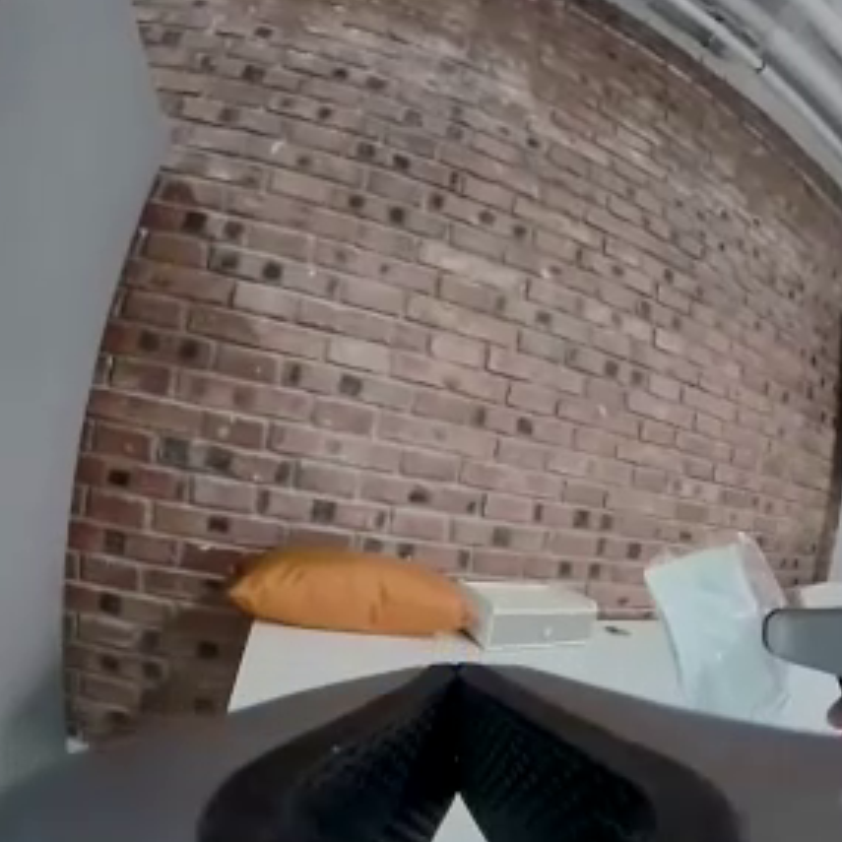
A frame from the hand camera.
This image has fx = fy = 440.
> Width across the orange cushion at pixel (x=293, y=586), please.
To fit around the orange cushion at pixel (x=293, y=586), the fingers should spread 12.0 cm.
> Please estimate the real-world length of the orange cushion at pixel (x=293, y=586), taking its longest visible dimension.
In real life, the orange cushion at pixel (x=293, y=586) is about 35.4 cm long.
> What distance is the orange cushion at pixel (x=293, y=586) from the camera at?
In camera coordinates, the orange cushion at pixel (x=293, y=586) has a depth of 61.7 cm.
